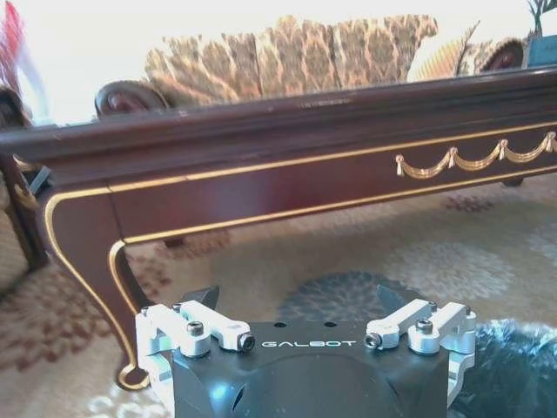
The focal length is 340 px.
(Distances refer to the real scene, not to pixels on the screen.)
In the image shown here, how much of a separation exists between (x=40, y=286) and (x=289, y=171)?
1031 millimetres

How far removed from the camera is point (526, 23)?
2.76 meters

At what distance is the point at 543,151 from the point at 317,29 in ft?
6.38

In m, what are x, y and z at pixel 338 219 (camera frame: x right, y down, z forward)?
(0.244, 0.022, 1.428)

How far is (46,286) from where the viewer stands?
44.86 inches

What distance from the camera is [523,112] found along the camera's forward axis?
0.65 metres

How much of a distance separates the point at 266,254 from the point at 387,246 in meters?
0.41

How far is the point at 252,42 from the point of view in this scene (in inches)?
87.75

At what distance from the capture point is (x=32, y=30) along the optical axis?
86.61 inches

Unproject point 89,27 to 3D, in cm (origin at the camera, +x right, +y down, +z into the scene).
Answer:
(-126.9, -123.7, 225.3)

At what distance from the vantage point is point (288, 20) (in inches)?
88.81

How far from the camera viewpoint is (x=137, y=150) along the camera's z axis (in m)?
0.53

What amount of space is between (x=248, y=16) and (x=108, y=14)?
3.054 feet

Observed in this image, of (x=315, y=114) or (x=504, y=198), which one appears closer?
(x=315, y=114)

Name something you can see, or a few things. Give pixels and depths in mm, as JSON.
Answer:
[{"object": "bin", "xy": [513, 375], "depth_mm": 355}]

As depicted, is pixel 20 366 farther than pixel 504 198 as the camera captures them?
No

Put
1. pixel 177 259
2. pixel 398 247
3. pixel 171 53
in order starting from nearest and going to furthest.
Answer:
1. pixel 398 247
2. pixel 177 259
3. pixel 171 53

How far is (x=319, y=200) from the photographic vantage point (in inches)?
24.76
